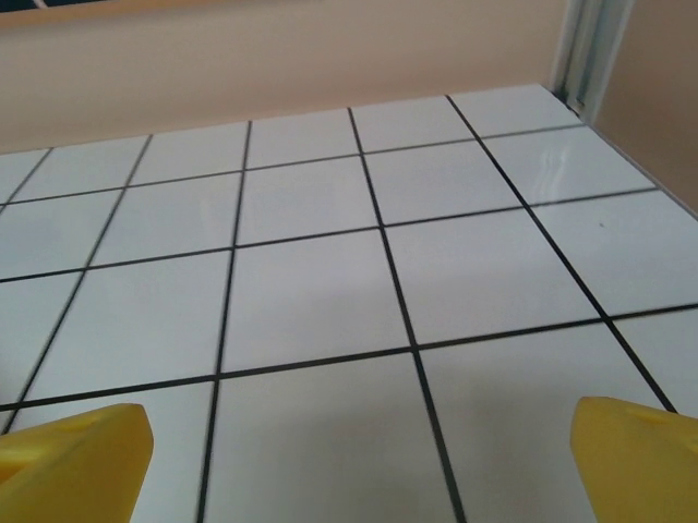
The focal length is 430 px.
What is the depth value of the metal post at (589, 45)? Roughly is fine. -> It's roughly 42 centimetres from the lens.
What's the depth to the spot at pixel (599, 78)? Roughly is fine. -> It's roughly 43 centimetres from the lens.
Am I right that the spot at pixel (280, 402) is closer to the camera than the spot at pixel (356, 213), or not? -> Yes.
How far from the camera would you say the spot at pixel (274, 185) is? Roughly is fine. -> The depth is 34 centimetres.
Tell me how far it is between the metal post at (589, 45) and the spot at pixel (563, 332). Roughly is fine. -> It's about 35 centimetres.
